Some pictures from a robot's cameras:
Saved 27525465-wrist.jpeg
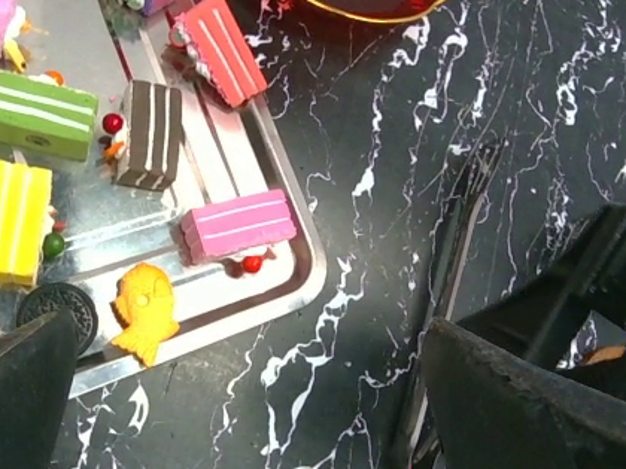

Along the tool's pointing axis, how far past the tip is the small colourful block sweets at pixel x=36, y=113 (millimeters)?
about 199 mm

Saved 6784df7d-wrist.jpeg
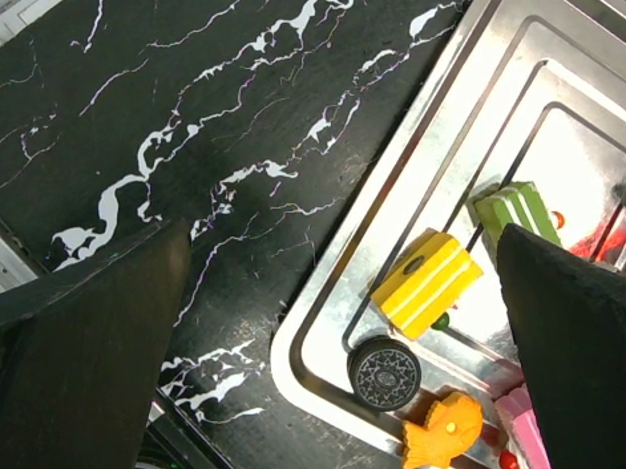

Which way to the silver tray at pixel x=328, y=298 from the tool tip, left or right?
left

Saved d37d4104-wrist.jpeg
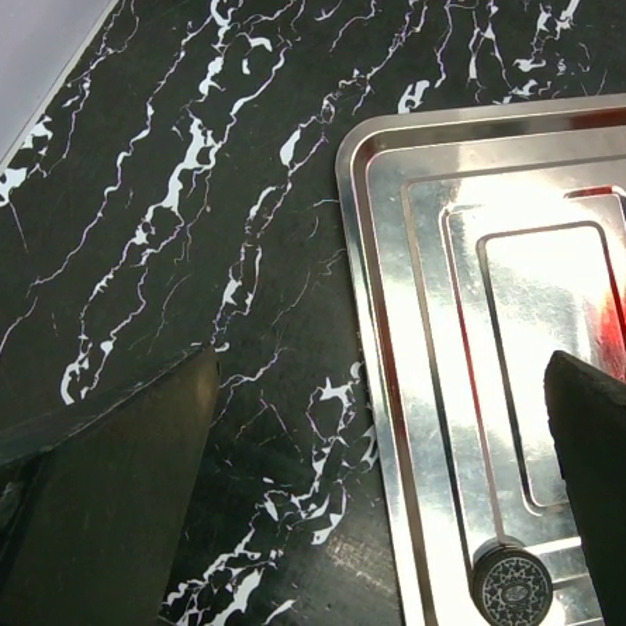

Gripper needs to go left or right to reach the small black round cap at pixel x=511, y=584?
right

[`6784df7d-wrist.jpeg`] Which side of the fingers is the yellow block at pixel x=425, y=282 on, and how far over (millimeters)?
50 mm right

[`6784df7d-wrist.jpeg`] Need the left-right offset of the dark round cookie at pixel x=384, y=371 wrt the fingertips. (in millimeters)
26 mm right

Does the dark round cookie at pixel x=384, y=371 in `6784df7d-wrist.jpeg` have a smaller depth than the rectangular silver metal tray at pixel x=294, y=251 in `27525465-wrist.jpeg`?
yes

